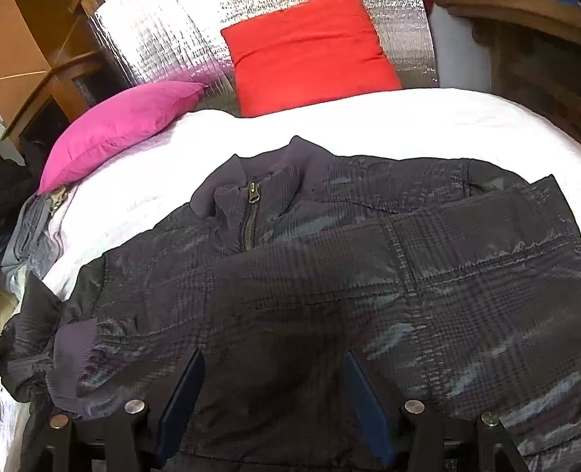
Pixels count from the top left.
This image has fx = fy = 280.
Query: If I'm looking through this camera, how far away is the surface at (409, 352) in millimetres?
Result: 122
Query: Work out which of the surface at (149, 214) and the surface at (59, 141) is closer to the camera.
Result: surface at (149, 214)
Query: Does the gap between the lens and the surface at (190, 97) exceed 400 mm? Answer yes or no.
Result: yes
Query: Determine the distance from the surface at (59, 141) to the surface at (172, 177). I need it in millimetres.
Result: 360
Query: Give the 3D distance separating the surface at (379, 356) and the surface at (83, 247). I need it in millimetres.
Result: 596
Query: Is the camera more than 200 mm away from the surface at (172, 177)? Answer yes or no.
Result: yes
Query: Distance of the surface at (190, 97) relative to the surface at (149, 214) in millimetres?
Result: 375
